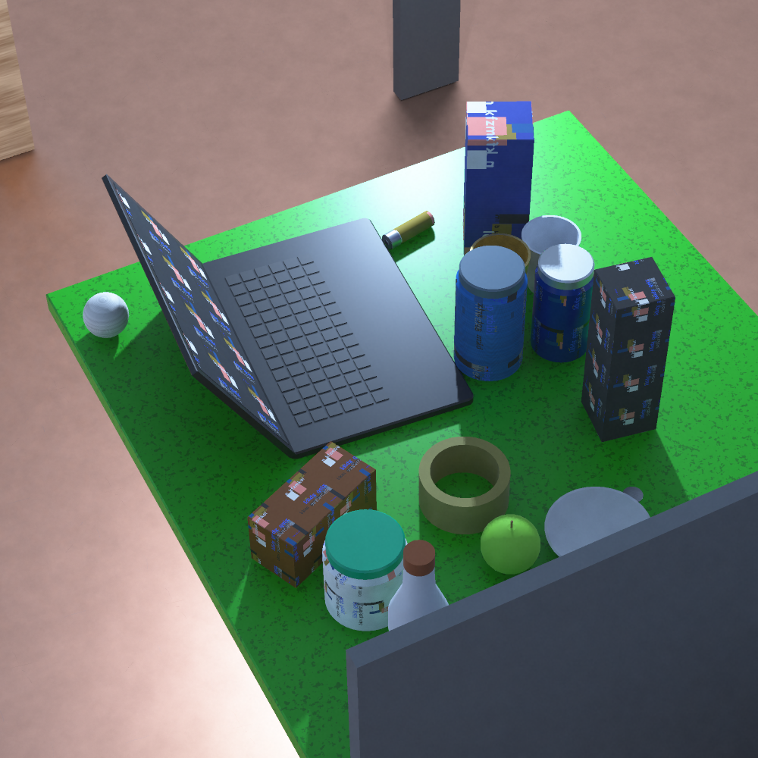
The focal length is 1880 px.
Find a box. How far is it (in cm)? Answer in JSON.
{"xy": [497, 169], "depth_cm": 223.4}
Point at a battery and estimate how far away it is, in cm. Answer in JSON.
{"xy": [408, 230], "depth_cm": 236.3}
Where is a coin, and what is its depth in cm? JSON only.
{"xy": [634, 493], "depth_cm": 209.5}
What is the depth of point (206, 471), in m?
2.125
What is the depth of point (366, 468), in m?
2.031
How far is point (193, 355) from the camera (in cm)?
199.5
